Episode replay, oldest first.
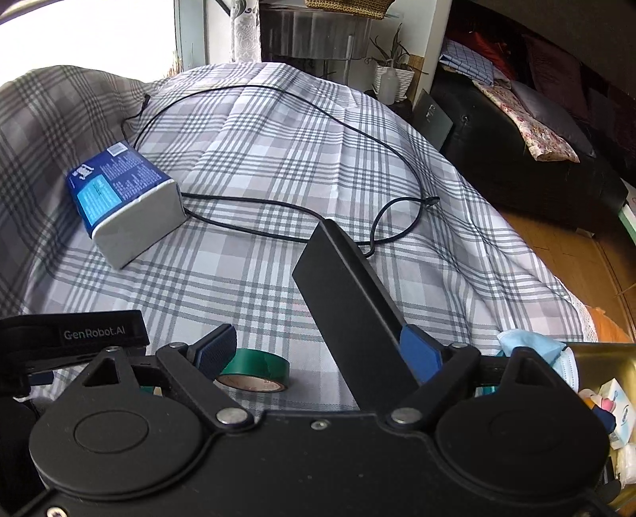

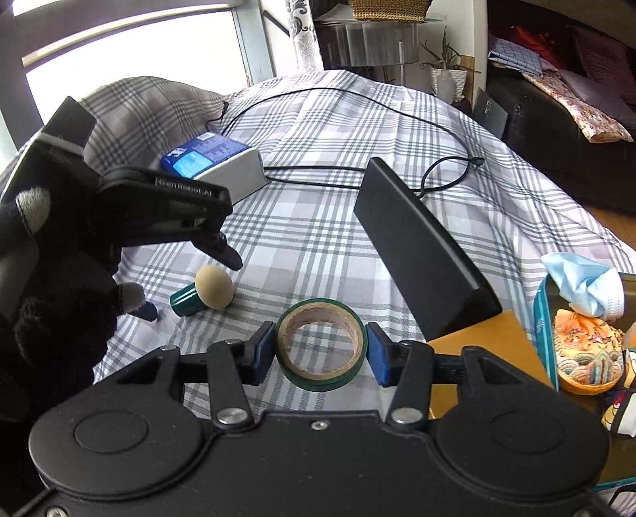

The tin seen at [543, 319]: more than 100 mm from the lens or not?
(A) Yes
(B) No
(A) Yes
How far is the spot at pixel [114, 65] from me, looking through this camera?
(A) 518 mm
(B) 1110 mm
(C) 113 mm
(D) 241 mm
(A) 518 mm
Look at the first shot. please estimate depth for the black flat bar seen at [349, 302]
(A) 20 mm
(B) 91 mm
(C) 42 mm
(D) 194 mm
(D) 194 mm
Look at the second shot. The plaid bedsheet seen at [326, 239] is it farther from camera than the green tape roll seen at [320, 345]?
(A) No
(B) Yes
(B) Yes
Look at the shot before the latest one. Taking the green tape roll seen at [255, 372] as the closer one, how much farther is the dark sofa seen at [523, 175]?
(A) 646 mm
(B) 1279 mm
(A) 646 mm
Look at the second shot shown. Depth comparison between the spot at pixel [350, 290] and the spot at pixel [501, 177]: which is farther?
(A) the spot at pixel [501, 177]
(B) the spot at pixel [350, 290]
(A) the spot at pixel [501, 177]
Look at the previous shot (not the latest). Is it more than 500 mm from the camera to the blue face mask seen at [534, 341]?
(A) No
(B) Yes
(A) No
